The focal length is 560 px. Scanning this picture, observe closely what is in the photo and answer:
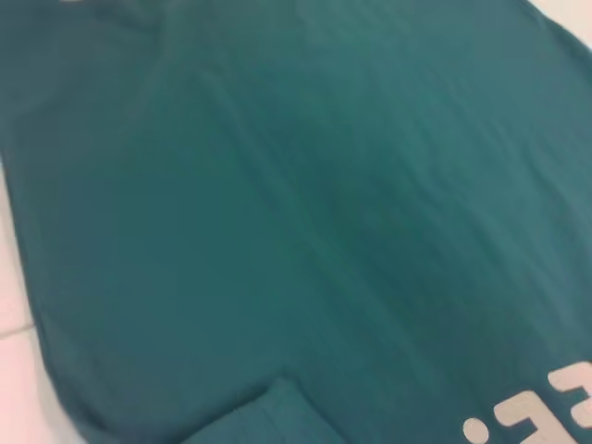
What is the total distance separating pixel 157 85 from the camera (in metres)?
0.451

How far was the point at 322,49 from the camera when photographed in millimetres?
503

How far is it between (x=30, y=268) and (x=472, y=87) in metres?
0.374

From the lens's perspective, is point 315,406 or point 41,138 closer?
point 315,406

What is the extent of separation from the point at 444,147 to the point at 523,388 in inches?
7.64

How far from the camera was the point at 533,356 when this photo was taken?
32.3cm

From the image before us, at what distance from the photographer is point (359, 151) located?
16.61 inches

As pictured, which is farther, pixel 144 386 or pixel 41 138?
pixel 41 138

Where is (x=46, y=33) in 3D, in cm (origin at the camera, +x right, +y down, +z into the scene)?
(-20.7, -16.4, 48.4)

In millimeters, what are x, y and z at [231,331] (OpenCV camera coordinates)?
(-32, 59, 313)

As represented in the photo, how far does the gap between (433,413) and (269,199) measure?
16.9 centimetres

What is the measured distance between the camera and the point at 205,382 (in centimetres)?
29.2

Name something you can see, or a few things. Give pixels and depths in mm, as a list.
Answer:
- lettering (546, 411): 302 mm

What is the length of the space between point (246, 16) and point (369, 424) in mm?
394

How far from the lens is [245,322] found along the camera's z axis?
31.8cm

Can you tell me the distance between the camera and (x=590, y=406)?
1.007 feet

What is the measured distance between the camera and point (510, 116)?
0.468 metres

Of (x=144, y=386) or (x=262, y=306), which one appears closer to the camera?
(x=144, y=386)
